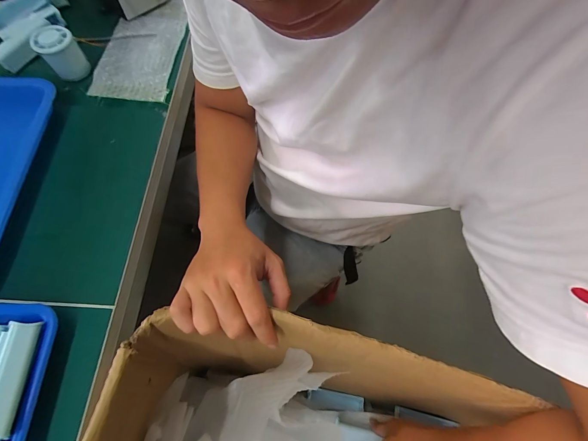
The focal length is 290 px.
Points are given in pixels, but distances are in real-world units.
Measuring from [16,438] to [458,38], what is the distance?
0.468 metres

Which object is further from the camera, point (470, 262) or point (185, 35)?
point (470, 262)

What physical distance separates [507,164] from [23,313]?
0.465 m

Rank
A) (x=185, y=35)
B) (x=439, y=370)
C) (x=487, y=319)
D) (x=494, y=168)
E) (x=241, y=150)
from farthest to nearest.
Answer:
(x=487, y=319), (x=185, y=35), (x=241, y=150), (x=439, y=370), (x=494, y=168)

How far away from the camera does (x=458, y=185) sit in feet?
0.536

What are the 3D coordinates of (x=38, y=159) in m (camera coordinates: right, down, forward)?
(-0.361, -0.087, 0.406)

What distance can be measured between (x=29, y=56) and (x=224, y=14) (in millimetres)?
472

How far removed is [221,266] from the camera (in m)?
0.255

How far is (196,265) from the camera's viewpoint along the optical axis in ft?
0.896

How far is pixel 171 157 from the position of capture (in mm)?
476

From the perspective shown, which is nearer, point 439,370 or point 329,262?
point 439,370

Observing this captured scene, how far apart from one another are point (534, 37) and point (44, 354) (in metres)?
0.449

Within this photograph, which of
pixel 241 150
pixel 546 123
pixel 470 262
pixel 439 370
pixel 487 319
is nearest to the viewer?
pixel 546 123

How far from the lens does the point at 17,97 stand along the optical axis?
55.7cm

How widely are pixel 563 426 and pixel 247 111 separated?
0.461m

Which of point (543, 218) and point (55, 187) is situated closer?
point (543, 218)

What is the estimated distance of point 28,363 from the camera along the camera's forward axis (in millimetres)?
289

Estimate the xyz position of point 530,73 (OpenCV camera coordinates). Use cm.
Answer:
(9.2, -5.7, 11.3)

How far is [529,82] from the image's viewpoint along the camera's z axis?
0.113 m

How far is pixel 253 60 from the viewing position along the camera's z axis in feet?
0.861

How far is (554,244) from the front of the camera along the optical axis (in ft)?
0.432

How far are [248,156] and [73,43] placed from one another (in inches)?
13.28

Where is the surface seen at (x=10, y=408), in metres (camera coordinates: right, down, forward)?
(-0.270, 0.180, 0.274)
